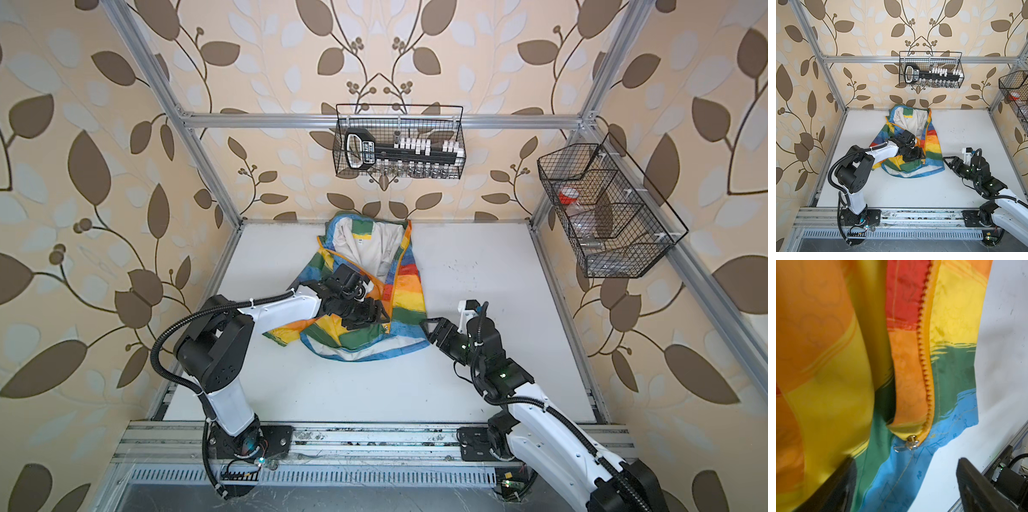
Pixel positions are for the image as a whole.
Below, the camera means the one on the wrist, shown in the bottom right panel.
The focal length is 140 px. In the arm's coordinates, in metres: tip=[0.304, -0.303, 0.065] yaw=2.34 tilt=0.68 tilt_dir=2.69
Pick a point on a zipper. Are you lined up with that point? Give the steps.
Zipper: pixel (924, 353)
Where the gripper would land, going straight down: (881, 440)
Error right in the picture ≈ 0.021 m
Error up in the picture ≈ 0.069 m
Picture right, in the arm's axes = (cos(yaw), sin(yaw)) = (cos(2.34), sin(2.34)) = (-0.696, 0.718)
Picture up, in the arm's axes = (-sin(yaw), cos(yaw)) = (-0.718, -0.696)
Move = error right × picture right + error up × picture up = 0.021 × (-0.696, 0.718) + 0.069 × (-0.718, -0.696) = (-0.064, -0.033) m
Goal = tip + move = (0.304, -0.303) + (-0.064, -0.033) = (0.240, -0.336) m
Length of the move = √((-0.064)² + (-0.033)²) = 0.072 m
Lined up (within 0.02 m)? 0.072 ≥ 0.02, so no
